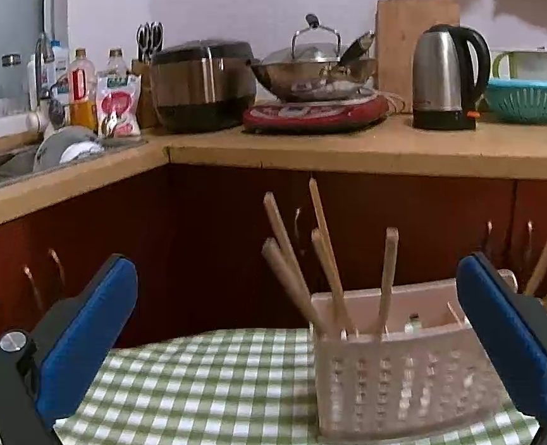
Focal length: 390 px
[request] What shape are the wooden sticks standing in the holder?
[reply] Long and thin
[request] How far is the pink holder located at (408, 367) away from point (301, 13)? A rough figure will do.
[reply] It comes to 47 inches.
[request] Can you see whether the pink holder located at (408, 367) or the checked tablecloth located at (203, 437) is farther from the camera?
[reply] It would be the checked tablecloth.
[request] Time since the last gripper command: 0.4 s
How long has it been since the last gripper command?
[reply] It has been 0.4 s since the last gripper command.
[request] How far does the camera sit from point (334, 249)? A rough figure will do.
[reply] Somewhere near 30 inches.
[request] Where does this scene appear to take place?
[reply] It is in a kitchen, with a wood-coloured counter above dark reddish-brown cabinets.
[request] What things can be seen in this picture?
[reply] There is a pale pink holder with wooden sticks, a checked cloth, an electric kettle, a pan with a lid, a rice cooker, some bottles, a teal basket and two blue gripper fingers.
